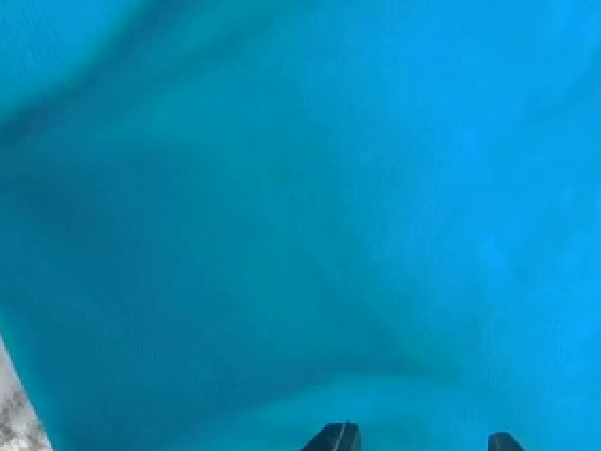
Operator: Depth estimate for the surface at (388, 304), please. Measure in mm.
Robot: 167
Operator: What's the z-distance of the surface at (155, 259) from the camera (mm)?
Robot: 152
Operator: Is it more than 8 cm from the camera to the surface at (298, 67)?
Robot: yes
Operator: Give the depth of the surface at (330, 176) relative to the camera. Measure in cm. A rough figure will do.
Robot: 15
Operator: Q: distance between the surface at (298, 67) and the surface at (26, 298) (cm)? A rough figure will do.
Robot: 6
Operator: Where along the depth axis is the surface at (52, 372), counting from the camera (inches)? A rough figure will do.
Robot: 6
